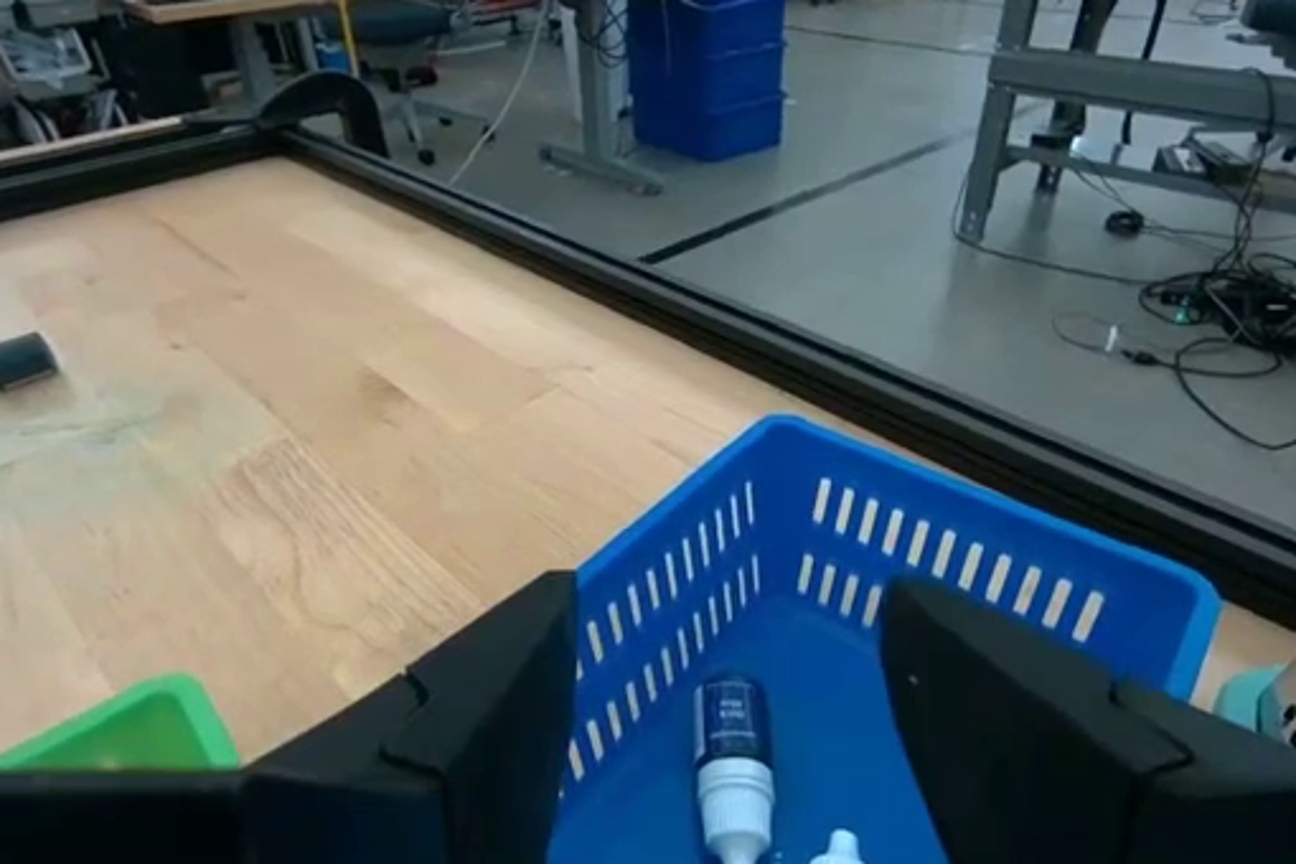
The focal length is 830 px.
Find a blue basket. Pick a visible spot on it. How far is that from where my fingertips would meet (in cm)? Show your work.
Where the fingertips would meet: pixel (727, 602), depth ≈ 10.9 cm
Blue basket: pixel (689, 85), depth ≈ 303.5 cm
Ahead = object depth - fingertip depth = 303.5 - 10.9 = 292.6 cm
Right of the fingertips ≈ 14.7 cm
Down from the fingertips ≈ -141.2 cm
Total distance = sqrt(ahead^2 + right^2 + down^2) = sqrt(292.6^2 + 14.7^2 + (-141.2)^2) = 325.2 cm
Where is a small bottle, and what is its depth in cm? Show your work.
Pixel: (730, 702)
Edge pixels: (697, 785), (770, 782)
Span in the image = sqrt((770 - 697)^2 + (785 - 782)^2) = 73 px
Physical span ≈ 1.7 cm
Depth = focal length * physical span / span in the image = 830 * 1.7 / 73 = 19.3 cm
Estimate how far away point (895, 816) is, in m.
0.192
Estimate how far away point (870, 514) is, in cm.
22.0
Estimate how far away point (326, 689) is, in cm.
22.9
